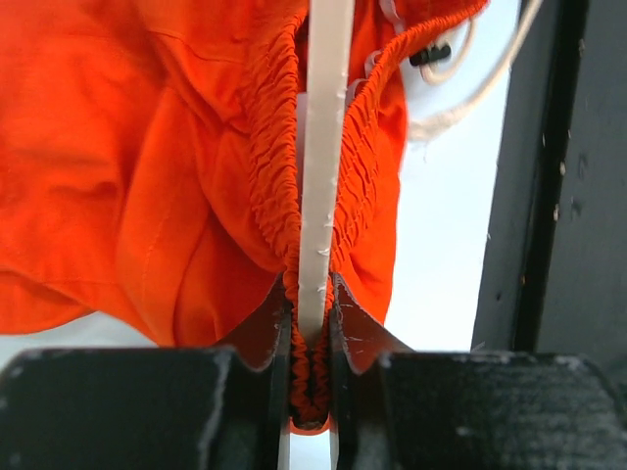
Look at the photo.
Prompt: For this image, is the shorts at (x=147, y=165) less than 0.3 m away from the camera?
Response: Yes

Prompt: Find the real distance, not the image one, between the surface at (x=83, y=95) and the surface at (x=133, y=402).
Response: About 0.198 m

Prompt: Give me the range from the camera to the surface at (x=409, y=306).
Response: About 0.244 m

